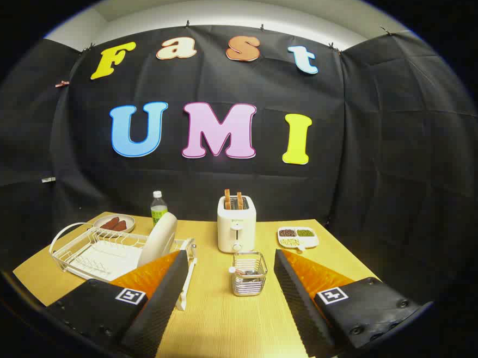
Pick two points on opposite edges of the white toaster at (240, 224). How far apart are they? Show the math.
Actual size ≈ 11.4 cm
Opposite edges: (217, 224), (255, 224)
Size in pixels = 255 - 217 = 38 px
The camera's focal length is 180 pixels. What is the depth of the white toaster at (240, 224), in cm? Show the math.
Depth = focal length · actual size / size in pixels = 180 · 11.4 / 38 = 54.0 cm
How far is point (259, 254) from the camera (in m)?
0.400
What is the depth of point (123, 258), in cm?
42.5
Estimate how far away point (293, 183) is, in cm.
91.6
